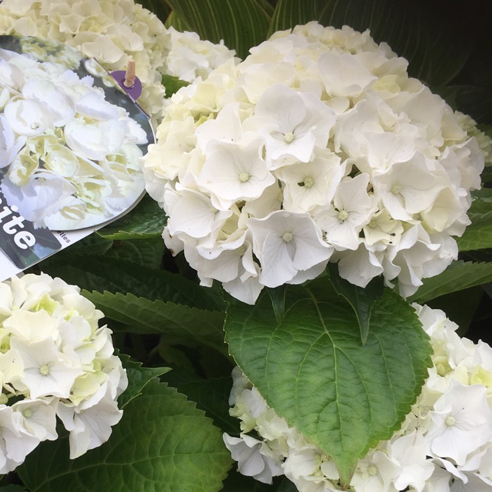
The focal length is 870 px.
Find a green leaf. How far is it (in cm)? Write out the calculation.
Location: (333, 367)
Edges: (227, 315), (412, 402)
Size in the image = sqrt((412 - 227)**2 + (402 - 315)**2) = 204 px
Real size ~ 9.7 cm
Distance from the camera = focal length * real size / size in the image = 870 * 9.7 / 204 = 41.4 cm
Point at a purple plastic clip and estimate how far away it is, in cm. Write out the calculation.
Location: (130, 90)
Edges: (113, 71), (140, 95)
Size in the image = sqrt((140 - 113)**2 + (95 - 71)**2) = 36 px
Real size ~ 2.1 cm
Distance from the camera = focal length * real size / size in the image = 870 * 2.1 / 36 = 50.8 cm
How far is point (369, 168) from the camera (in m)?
0.401
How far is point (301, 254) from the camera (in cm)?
39.6
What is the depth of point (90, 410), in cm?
40.1
